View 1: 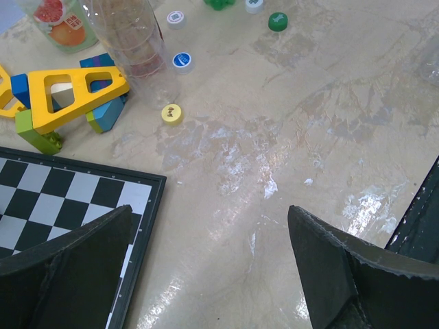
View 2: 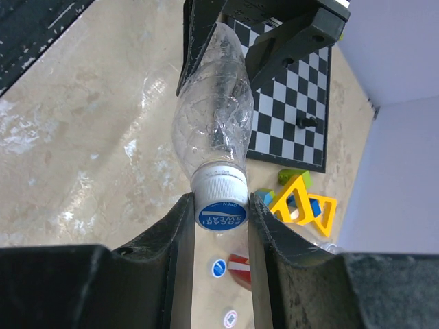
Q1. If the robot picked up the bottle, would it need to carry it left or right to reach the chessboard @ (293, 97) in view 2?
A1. Right

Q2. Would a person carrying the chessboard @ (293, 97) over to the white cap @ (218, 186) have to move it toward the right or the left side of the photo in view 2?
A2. Left

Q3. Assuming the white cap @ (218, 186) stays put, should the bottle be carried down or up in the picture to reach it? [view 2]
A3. Down

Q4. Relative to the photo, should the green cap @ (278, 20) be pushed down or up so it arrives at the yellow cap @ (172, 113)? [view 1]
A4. Down

